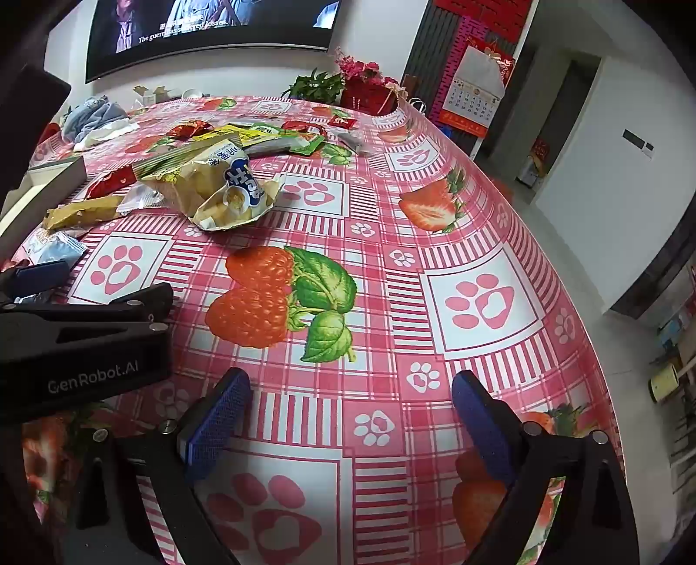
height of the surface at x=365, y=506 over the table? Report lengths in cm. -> Its height is 0.0 centimeters.
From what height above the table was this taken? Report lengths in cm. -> The camera is at 12.3 centimeters.
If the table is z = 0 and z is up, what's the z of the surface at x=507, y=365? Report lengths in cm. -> It's 1.7 centimeters up.
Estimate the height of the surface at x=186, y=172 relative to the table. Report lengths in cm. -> It's 4.6 centimeters up.
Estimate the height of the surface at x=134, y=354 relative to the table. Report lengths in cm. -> Its height is 4.5 centimeters.
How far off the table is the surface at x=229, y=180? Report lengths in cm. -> Its height is 3.4 centimeters.
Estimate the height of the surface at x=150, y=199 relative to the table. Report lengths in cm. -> Its height is 1.6 centimeters.
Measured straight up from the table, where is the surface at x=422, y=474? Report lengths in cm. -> It's 0.0 centimeters up.
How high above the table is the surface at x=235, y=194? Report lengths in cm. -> It's 2.5 centimeters up.
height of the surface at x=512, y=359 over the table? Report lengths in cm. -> It's 2.0 centimeters up.
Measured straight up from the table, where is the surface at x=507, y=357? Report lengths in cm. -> It's 1.8 centimeters up.
